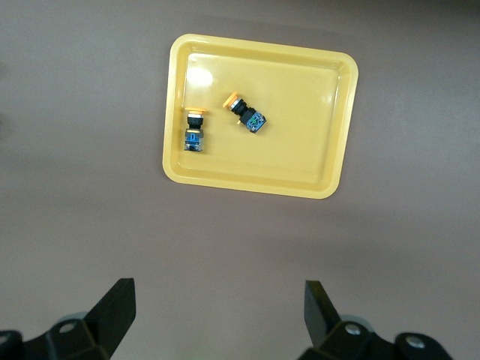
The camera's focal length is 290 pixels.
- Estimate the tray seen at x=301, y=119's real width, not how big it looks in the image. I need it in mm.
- 335 millimeters
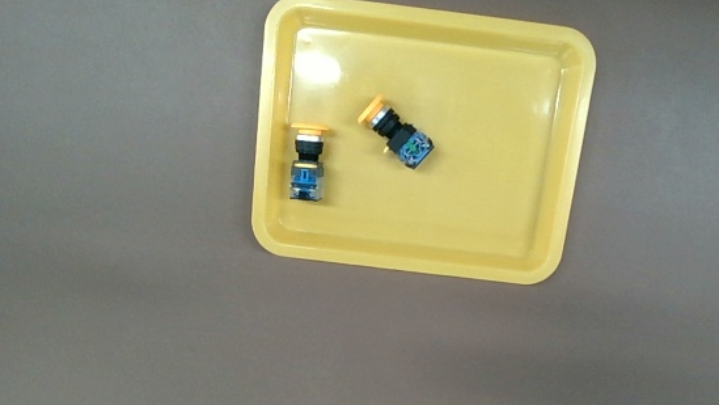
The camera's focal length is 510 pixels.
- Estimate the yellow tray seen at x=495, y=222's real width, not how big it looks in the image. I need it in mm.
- 337 millimeters
